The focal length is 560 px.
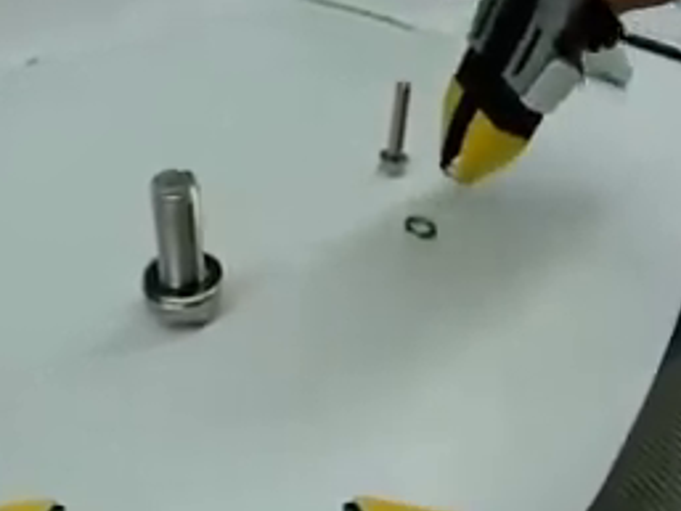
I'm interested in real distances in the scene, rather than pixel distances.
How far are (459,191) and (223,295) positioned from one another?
17.6 centimetres

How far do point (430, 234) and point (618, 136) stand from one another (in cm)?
29.2

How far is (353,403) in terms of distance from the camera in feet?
0.726

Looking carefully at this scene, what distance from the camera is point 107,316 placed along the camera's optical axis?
0.240m

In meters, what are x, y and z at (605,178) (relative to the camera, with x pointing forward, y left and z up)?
(0.406, -0.213, 0.058)

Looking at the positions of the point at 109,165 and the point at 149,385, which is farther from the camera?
the point at 109,165

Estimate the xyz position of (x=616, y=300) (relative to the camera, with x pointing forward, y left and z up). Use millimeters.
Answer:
(293, -159, -24)

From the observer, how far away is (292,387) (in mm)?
224

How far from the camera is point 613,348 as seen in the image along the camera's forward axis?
0.865ft

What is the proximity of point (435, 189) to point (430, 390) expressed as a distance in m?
0.161

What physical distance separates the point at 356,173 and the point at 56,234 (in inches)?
7.45

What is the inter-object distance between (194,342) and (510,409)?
140 mm

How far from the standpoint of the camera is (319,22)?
649 millimetres

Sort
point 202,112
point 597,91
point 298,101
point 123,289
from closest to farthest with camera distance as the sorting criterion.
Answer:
point 123,289 → point 202,112 → point 298,101 → point 597,91

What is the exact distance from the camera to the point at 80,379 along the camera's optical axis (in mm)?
210

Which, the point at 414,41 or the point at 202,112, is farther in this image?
the point at 414,41

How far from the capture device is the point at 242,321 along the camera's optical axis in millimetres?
249

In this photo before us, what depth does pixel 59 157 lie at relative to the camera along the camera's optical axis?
1.137 ft

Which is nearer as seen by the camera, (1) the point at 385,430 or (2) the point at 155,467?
(2) the point at 155,467

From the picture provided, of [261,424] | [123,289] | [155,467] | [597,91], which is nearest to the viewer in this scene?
[155,467]

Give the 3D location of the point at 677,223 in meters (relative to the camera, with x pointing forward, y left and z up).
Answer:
(0.372, -0.261, 0.024)

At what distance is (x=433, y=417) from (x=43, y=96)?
0.414m

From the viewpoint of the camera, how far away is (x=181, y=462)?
189 mm
